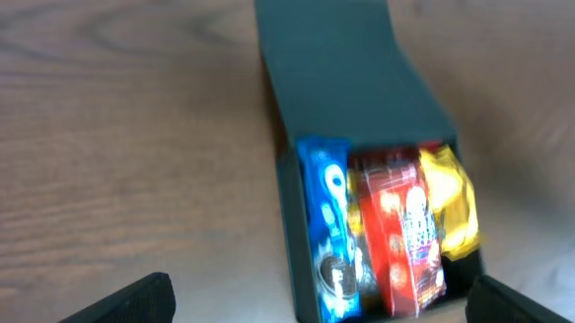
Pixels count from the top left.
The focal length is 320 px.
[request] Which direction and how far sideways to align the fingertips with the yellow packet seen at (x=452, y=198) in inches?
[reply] 5.4 inches to the right, more or less.
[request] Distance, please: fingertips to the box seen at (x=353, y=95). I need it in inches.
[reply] My estimate: 12.2 inches.
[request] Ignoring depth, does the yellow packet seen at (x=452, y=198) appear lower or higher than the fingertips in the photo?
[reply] The yellow packet seen at (x=452, y=198) is higher in the photo.
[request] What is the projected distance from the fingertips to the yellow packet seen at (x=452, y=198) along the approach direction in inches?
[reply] 8.4 inches from the fingertips.
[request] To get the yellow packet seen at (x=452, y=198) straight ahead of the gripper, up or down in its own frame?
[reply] Move the gripper down.
